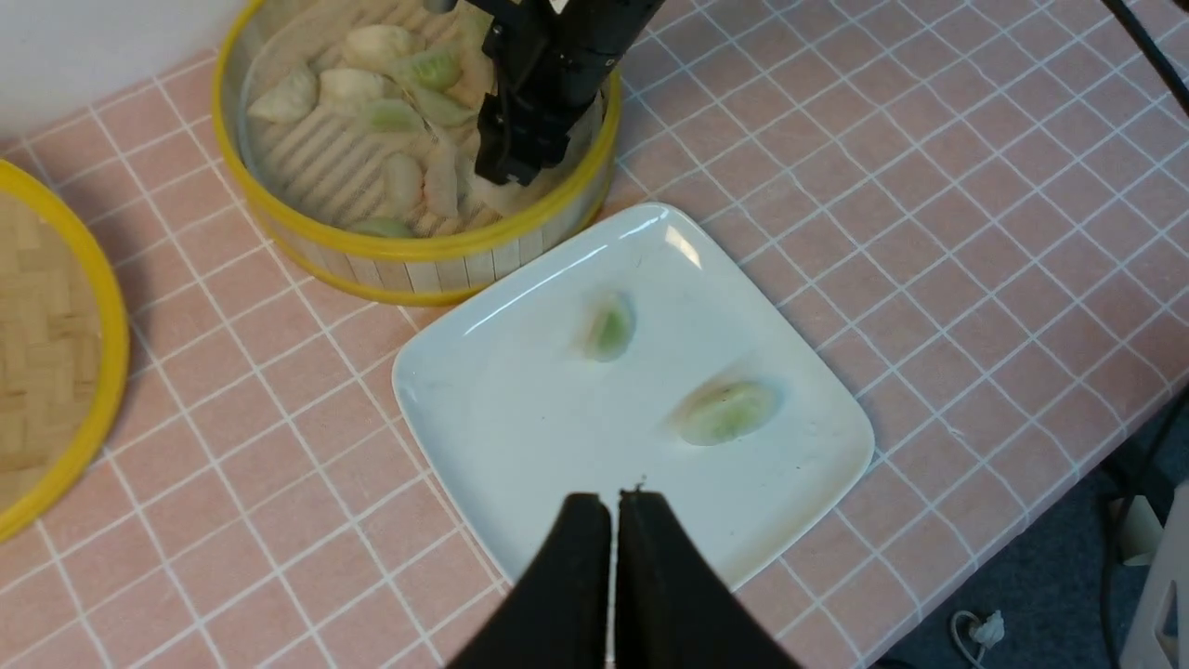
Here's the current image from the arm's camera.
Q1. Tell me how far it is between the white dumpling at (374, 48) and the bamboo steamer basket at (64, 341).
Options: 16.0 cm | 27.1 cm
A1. 27.1 cm

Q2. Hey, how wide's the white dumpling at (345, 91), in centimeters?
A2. 3.1 cm

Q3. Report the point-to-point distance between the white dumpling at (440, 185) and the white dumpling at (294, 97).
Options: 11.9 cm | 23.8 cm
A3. 11.9 cm

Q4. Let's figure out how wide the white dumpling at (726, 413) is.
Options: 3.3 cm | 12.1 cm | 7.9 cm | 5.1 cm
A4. 3.3 cm

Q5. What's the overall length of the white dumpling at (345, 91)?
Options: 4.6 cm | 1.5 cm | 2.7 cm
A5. 4.6 cm

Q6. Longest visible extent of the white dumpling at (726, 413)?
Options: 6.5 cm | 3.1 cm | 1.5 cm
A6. 6.5 cm

